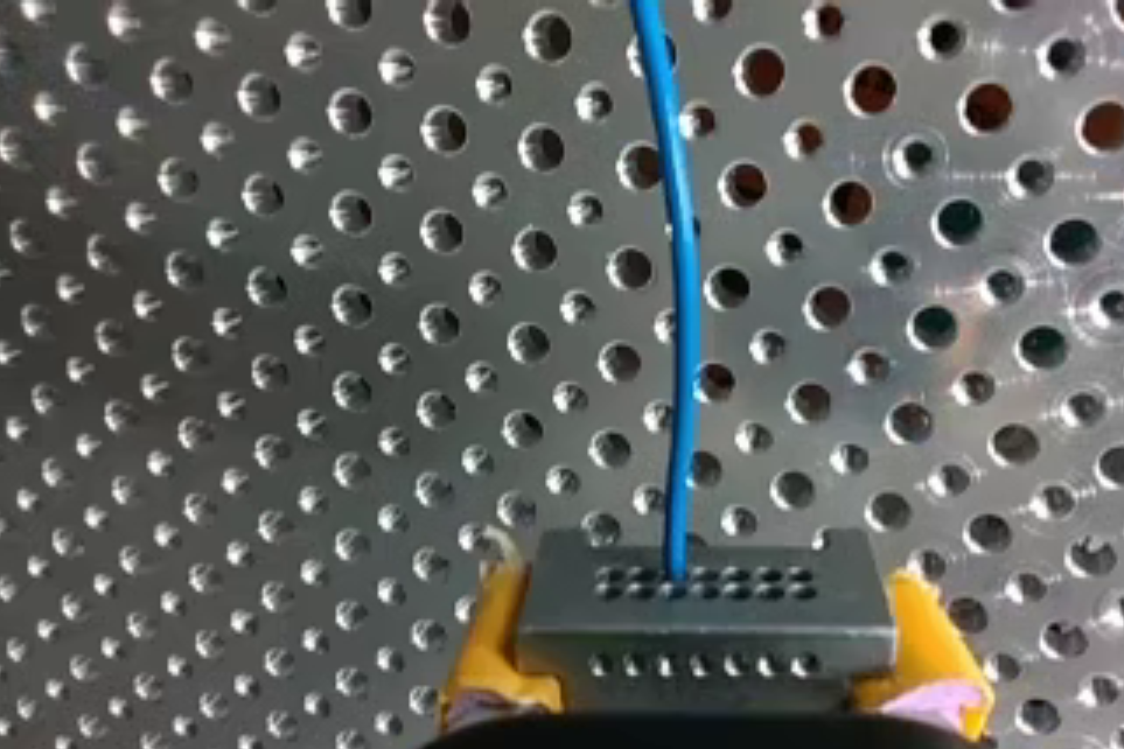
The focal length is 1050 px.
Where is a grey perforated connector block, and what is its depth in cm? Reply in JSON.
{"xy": [751, 638], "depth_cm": 11.2}
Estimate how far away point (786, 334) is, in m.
0.207
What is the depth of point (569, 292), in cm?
21.4
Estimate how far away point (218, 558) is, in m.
0.263
